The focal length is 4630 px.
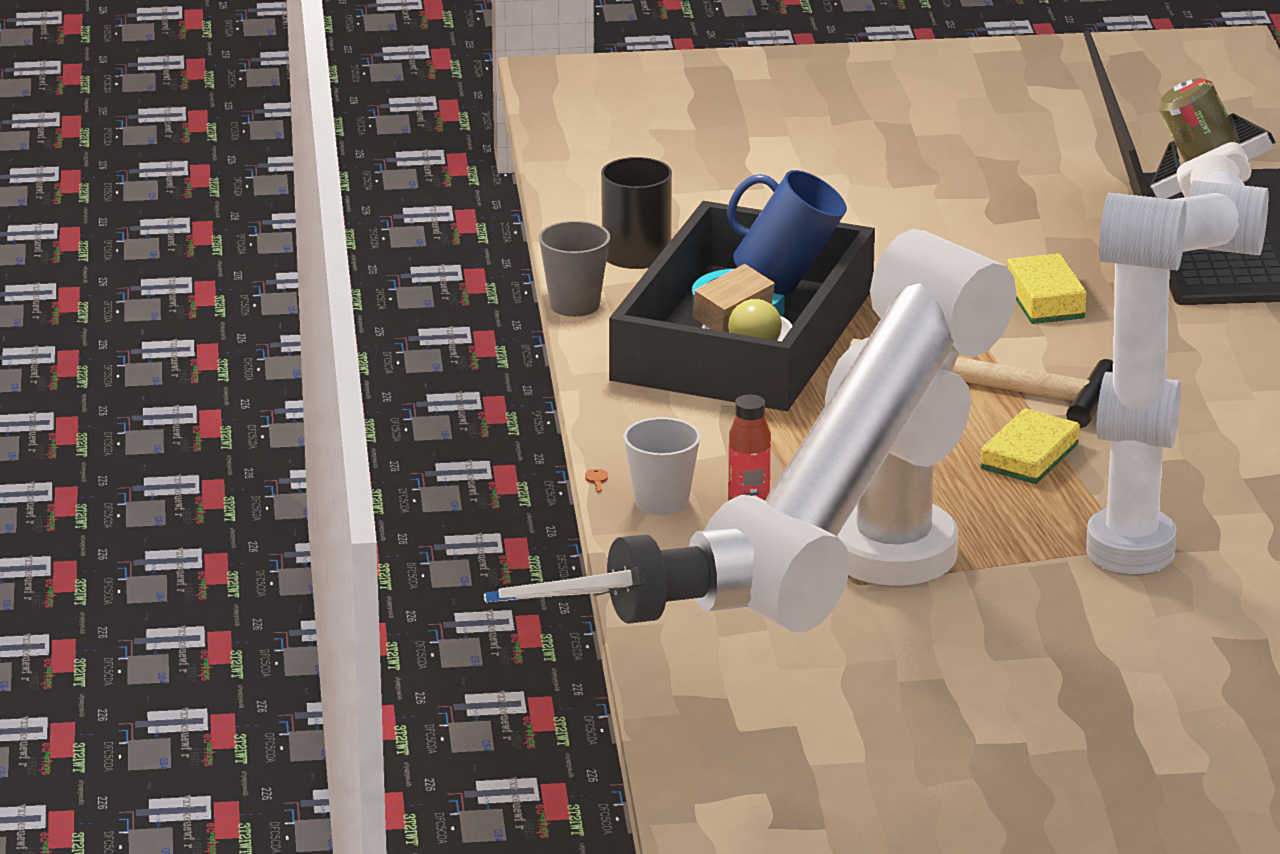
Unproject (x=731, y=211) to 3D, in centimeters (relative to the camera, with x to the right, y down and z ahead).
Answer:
(9.9, -23.4, 503.2)

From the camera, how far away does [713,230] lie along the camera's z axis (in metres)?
5.13

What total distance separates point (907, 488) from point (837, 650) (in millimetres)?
187

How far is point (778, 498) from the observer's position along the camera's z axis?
4286 mm

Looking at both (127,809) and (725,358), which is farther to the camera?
(127,809)

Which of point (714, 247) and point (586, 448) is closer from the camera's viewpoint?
point (586, 448)

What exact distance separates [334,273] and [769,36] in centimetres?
317.9

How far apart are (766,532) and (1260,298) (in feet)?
3.40

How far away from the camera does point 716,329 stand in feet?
16.23

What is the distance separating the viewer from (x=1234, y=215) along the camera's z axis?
4481 millimetres

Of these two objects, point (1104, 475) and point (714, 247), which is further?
point (714, 247)

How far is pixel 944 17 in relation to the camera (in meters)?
7.34

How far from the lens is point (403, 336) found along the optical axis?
639.4cm

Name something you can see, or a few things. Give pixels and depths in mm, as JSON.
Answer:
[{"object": "jar", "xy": [1196, 118], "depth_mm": 4744}, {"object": "bottle", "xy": [749, 449], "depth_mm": 4636}]

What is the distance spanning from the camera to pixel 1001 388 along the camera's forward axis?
4.90 meters

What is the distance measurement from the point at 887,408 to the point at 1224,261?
89.1 cm

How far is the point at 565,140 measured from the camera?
5442 mm

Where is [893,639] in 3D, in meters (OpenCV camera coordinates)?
(0.244, 0.205, 4.462)
